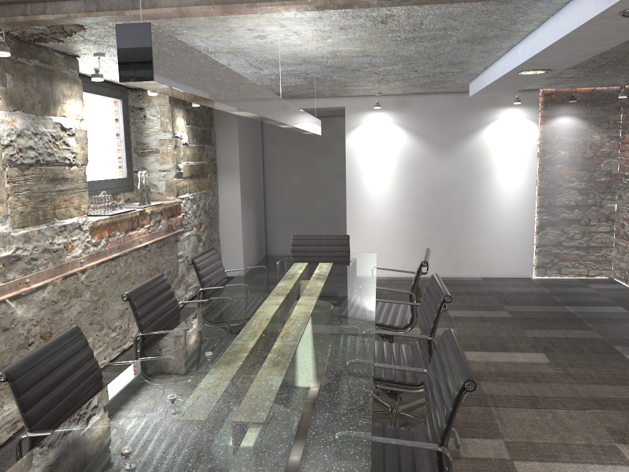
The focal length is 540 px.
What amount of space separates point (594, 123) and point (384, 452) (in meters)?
3.75

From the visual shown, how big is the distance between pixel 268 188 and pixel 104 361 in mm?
4486

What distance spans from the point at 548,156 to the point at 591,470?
397 cm

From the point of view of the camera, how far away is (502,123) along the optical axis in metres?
6.18

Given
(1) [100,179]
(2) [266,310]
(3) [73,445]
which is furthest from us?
(1) [100,179]

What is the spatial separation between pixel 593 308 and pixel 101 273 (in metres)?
3.93

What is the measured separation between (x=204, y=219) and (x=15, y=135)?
3.22 meters

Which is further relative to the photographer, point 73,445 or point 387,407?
point 387,407

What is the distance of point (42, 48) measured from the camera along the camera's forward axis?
3.23m

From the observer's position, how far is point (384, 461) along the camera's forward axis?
6.11 ft

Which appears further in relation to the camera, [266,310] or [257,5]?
[266,310]

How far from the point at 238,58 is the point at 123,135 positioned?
1799 millimetres

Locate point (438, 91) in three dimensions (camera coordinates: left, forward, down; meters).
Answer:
(-1.37, 6.04, -1.60)

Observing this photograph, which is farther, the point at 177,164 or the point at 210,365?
the point at 177,164

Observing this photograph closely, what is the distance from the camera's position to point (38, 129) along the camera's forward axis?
10.3 feet

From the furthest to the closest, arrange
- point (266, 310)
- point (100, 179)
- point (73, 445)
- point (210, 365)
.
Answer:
point (100, 179) → point (266, 310) → point (210, 365) → point (73, 445)

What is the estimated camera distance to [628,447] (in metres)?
2.72

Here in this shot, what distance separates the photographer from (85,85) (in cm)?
435

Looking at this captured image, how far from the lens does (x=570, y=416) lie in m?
3.05

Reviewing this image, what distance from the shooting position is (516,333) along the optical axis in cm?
445

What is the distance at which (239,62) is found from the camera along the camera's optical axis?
12.9ft

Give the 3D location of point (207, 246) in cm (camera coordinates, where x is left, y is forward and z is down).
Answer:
(122, 624, 12)

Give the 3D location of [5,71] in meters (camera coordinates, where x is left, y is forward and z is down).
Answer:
(1.64, 2.89, -0.87)
